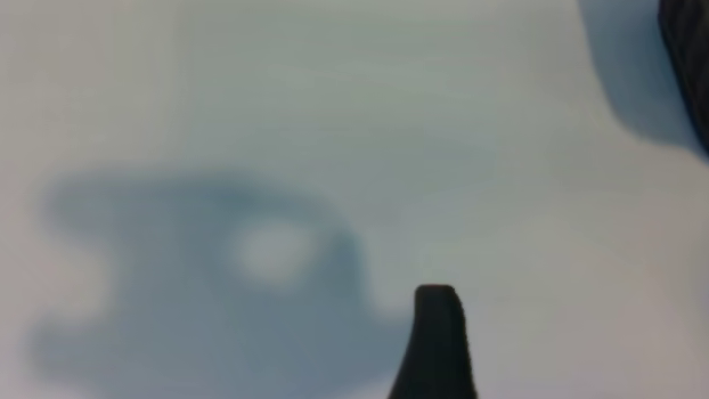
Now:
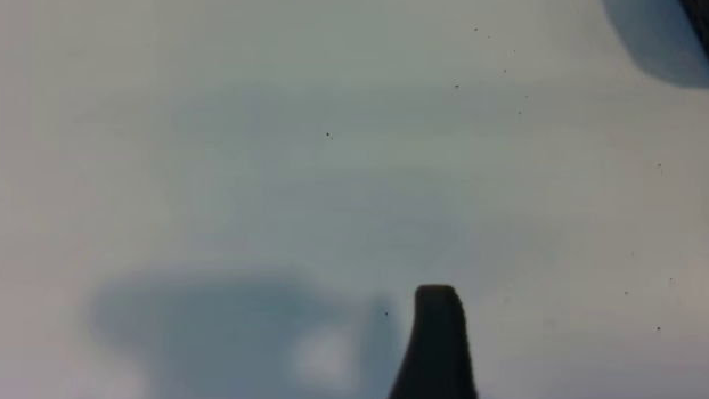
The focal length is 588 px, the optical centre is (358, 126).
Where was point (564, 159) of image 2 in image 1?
[534, 213]
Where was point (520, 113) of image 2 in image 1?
[494, 160]
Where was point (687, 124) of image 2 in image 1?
[659, 186]
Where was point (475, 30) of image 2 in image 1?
[457, 63]
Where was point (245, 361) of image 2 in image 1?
out of view
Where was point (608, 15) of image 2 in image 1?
[592, 59]
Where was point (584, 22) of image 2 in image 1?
[568, 64]
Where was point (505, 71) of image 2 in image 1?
[483, 112]
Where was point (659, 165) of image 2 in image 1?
[626, 228]
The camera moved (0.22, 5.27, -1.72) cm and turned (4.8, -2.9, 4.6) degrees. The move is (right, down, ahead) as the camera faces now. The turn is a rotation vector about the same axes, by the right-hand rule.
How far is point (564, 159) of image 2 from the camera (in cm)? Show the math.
Same point in image 1: (534, 213)
Lens distortion: small
With the camera's turn undone = (534, 213) rotated by (-4.8, 2.9, -4.6) degrees = (579, 250)
Shift in y = 250 - 159 = 91 px
Pixels from centre = 250 - 126 = 124 px
Depth = (focal length * move down - pixels from centre * move ahead) / shift = (588 * 5.27 - 124 * (-1.72)) / 91 = (3098.76 - (-213.28)) / 91 = 3312.04 / 91 = 36.4 cm
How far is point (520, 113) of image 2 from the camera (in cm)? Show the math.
Same point in image 1: (494, 160)
Lens distortion: small
With the camera's turn undone = (494, 160) rotated by (-4.8, 2.9, -4.6) degrees = (531, 198)
Shift in y = 198 - 113 = 85 px
Pixels from centre = 198 - 126 = 72 px
Depth = (focal length * move down - pixels from centre * move ahead) / shift = (588 * 5.27 - 72 * (-1.72)) / 85 = (3098.76 - (-123.84)) / 85 = 3222.6 / 85 = 37.9 cm
